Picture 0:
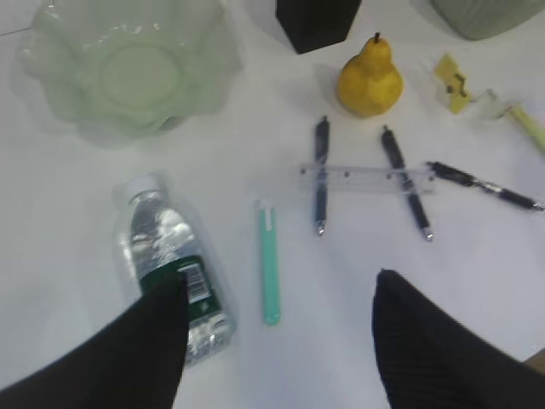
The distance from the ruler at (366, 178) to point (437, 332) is 400 millimeters.
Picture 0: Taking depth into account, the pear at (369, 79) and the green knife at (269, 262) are 228 millimeters apart.
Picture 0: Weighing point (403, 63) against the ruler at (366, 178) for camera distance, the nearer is the ruler at (366, 178).
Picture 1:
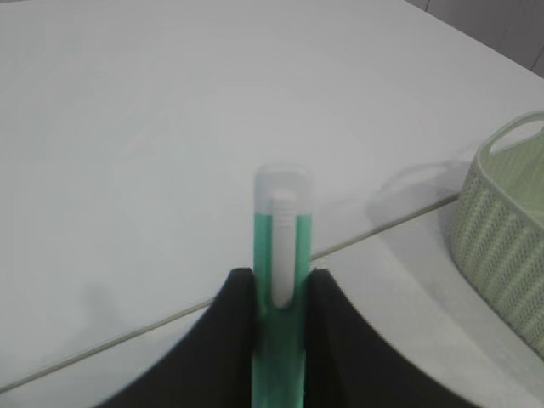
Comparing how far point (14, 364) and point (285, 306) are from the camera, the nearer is point (285, 306).
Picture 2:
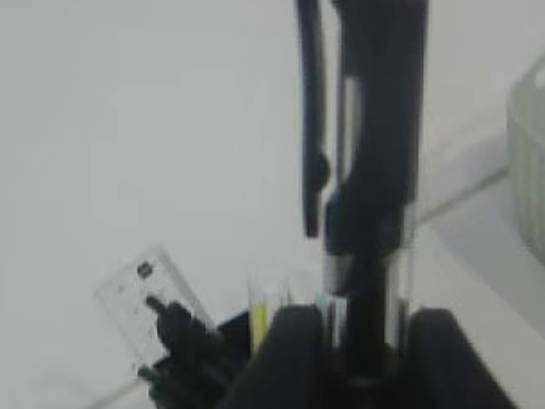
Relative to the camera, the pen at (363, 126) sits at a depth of 88 millimeters.
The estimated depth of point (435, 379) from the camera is 97 millimeters.
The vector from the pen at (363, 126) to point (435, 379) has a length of 30 millimeters.
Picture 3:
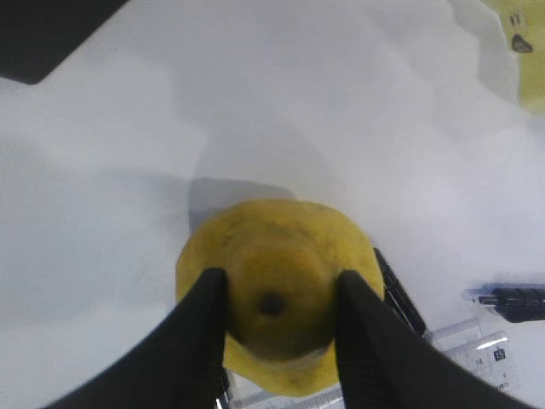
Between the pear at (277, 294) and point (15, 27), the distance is 105 millimeters.
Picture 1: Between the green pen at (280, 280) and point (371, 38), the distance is 576 millimeters.
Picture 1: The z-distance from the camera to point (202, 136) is 418 millimeters.
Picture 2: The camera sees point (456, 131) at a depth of 562 millimeters.
